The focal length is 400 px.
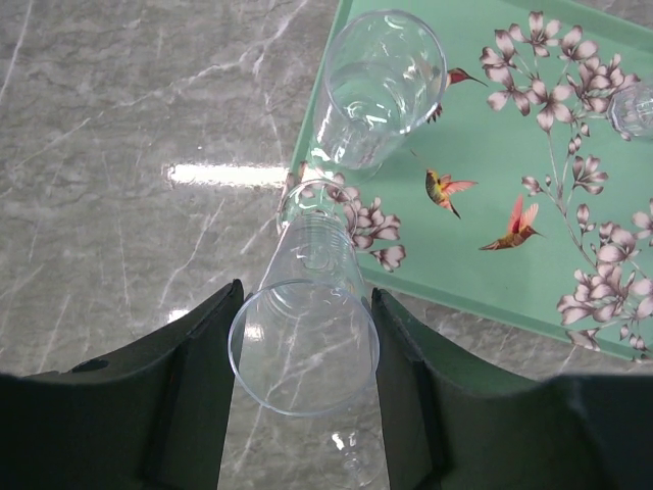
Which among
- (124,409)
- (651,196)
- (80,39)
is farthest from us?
(651,196)

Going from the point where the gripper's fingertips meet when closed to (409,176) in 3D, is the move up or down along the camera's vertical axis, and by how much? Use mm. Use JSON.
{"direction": "up", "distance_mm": 89}

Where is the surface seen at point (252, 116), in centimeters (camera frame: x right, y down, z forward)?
(-7.1, -12.8, 39.0)

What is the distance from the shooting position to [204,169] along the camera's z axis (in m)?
0.40

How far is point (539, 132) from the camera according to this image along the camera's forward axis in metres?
0.39

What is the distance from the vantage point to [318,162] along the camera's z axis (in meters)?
0.39

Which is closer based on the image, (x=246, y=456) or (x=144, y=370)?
(x=144, y=370)

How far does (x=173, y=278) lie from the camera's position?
0.41 metres

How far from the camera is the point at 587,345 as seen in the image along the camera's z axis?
1.349ft

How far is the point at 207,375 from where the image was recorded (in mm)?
104

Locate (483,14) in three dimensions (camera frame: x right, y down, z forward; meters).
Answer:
(0.151, -0.223, 0.379)

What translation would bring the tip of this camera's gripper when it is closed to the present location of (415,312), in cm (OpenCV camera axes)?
(10.2, 5.1, 27.3)

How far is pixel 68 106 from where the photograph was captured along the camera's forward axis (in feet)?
1.26

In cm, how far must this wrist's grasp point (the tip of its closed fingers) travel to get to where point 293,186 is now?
25.9

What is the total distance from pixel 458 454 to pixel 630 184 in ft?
1.51

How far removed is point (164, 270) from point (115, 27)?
23.8 centimetres

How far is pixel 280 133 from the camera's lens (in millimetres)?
393

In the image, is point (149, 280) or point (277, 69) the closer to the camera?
point (277, 69)

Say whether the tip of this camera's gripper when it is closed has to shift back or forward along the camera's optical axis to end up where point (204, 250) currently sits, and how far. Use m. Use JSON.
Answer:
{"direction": "forward", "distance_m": 0.258}

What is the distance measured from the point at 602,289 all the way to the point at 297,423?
35.6cm

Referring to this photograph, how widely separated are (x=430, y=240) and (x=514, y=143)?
0.416 ft

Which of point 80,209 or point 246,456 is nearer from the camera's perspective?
point 80,209

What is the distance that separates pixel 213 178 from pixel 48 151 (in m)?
0.16

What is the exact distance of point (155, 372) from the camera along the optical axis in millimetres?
74

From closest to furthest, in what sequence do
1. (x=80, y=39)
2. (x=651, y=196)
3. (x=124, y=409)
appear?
(x=124, y=409) < (x=80, y=39) < (x=651, y=196)

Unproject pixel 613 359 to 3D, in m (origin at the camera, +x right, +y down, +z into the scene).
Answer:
(0.318, 0.123, 0.435)

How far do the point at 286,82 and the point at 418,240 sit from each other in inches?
8.02
